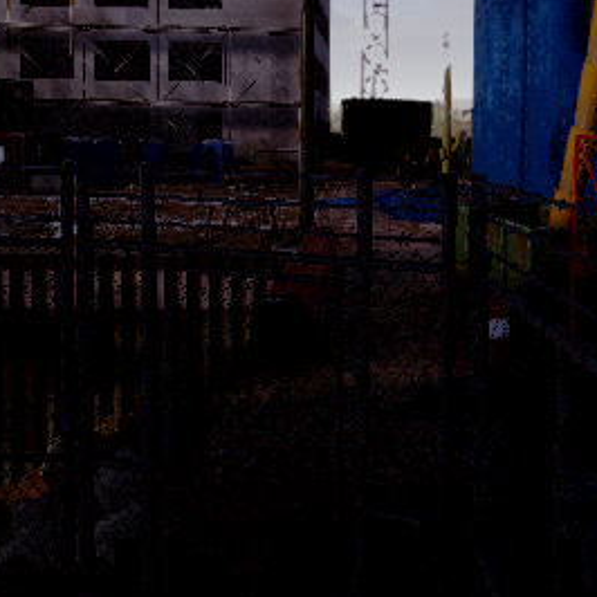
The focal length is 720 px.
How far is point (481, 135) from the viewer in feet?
92.7

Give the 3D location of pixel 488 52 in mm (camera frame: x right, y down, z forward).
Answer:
(7348, -9562, 26038)

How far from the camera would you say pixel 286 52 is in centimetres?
3853

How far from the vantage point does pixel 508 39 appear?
2190 cm

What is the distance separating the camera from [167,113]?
1577 inches

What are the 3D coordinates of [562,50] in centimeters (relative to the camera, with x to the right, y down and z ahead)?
(534, -502, 1337)

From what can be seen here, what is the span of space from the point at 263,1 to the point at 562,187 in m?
31.8

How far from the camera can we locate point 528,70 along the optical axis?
18995 millimetres

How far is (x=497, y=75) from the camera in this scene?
24198mm

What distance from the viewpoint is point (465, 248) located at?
1150cm

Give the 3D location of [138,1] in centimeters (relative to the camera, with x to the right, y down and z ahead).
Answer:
(-1055, -1976, 4648)

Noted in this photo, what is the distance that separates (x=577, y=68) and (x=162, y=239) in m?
11.6

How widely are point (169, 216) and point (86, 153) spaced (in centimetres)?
1381

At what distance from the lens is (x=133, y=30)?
39.2 metres

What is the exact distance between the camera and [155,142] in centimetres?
3771
